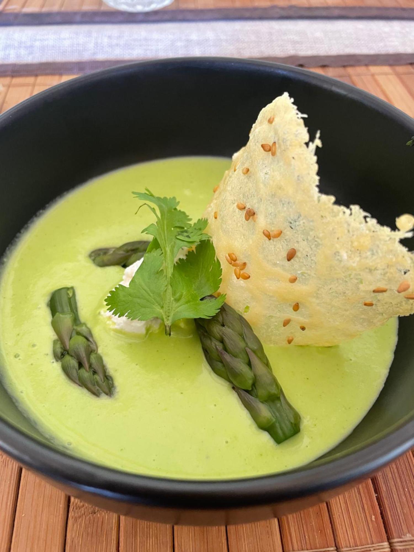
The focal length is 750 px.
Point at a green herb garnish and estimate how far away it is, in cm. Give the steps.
Pixel: (170, 275)
Opposite edges: (166, 334), (178, 201)
Apparent size = √((178 − 166)² + (334 − 201)²) = 134 px
Physical size ≈ 4.0 cm
Depth = focal length × physical size ÷ apparent size = 750 × 4.0 ÷ 134 = 22.4 cm
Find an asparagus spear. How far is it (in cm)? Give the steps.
Pixel: (247, 371)
Opposite edges: (213, 317), (289, 436)
Apparent size = √((289 − 213)² + (436 − 317)²) = 141 px
Physical size ≈ 4.2 cm
Depth = focal length × physical size ÷ apparent size = 750 × 4.2 ÷ 141 = 22.3 cm
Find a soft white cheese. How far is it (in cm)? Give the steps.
Pixel: (135, 323)
Opposite edges: (123, 330), (182, 247)
Apparent size = √((182 − 123)² + (330 − 247)²) = 102 px
Physical size ≈ 3.2 cm
Depth = focal length × physical size ÷ apparent size = 750 × 3.2 ÷ 102 = 23.5 cm
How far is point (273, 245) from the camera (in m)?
0.221
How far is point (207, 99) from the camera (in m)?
0.295
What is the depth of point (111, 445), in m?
0.217
